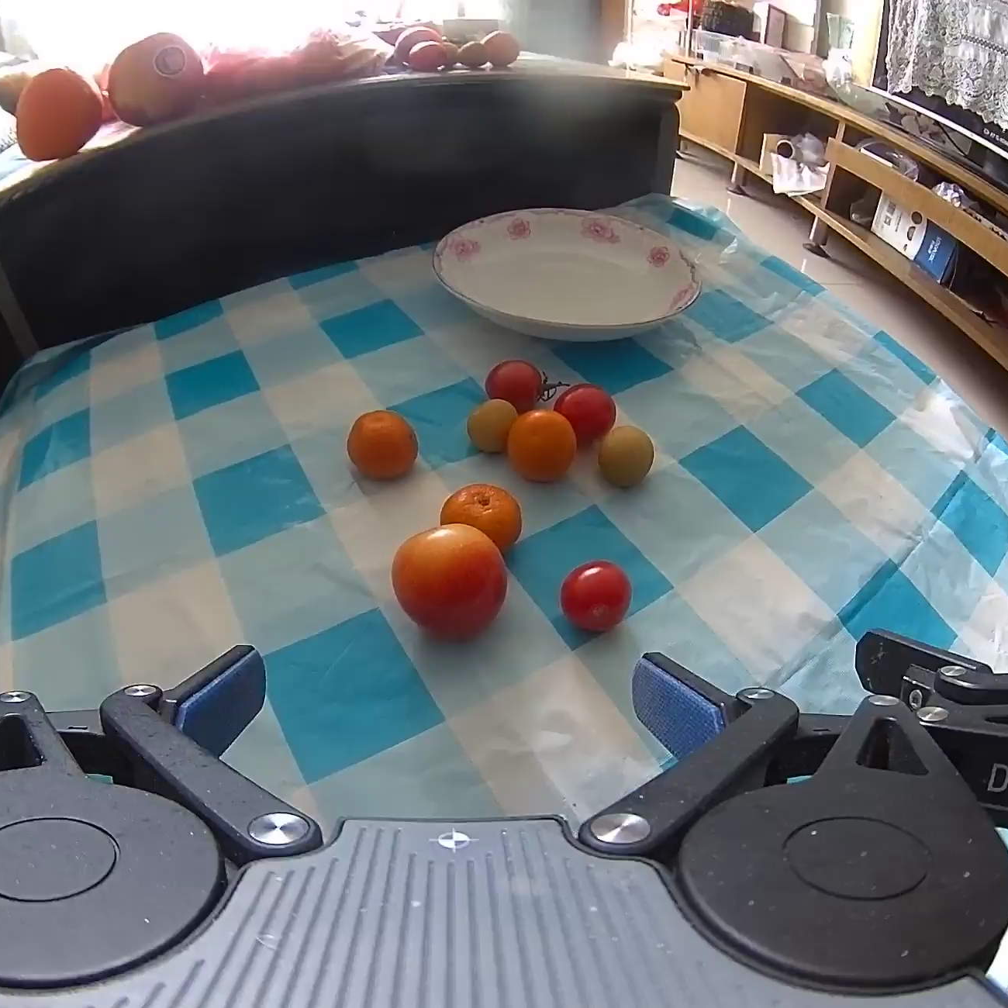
The estimated distance from the large red tomato at (447, 572) to the blue-and-white checked cloth at (163, 498) is 15.9 cm.
Measured across, the large red tomato at (447, 572) comes to 3.8 cm.
The real width of the mandarin at (542, 435) is roughly 3.0 cm.
